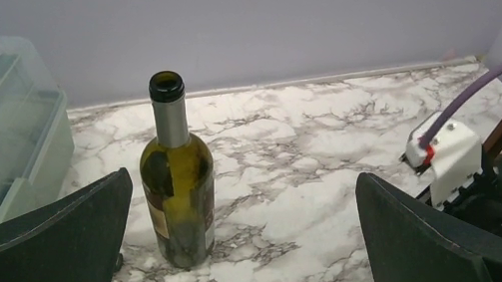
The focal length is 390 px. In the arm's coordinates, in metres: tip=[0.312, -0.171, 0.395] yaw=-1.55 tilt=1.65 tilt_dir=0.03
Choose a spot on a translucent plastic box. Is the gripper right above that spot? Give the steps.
Translucent plastic box: at (5, 142)
Going straight down, the gripper lands: below the image
Offset right in the image ≈ -0.256 m
Offset up in the image ≈ 0.199 m
Image right, in the arm's axes = (cos(yaw), sin(yaw)) = (cos(-1.55), sin(-1.55)) = (0.021, -1.000)
Image up, in the arm's axes = (-sin(yaw), cos(yaw)) = (1.000, 0.021)
Move = offset right × image right + offset up × image up = -0.256 × (0.021, -1.000) + 0.199 × (1.000, 0.021) = (0.194, 0.260) m
New position = tip + move = (0.312, -0.171) + (0.194, 0.260) = (0.506, 0.089) m
Distance to move = √(0.194² + 0.260²) = 0.324 m
Lined up (within 0.02 m)? 0.324 ≥ 0.02, so no
